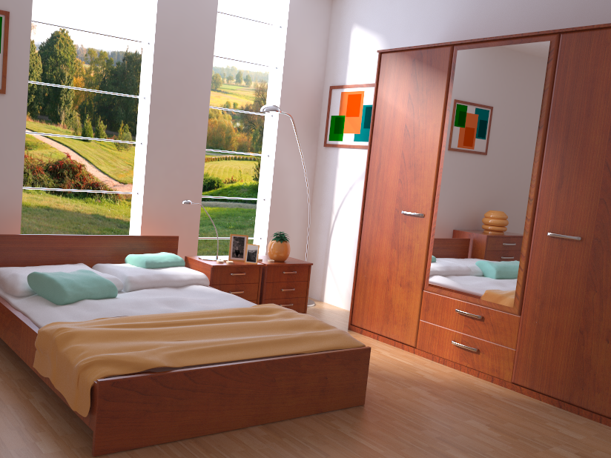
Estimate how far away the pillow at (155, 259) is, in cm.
446.9
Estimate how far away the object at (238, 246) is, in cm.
475.4
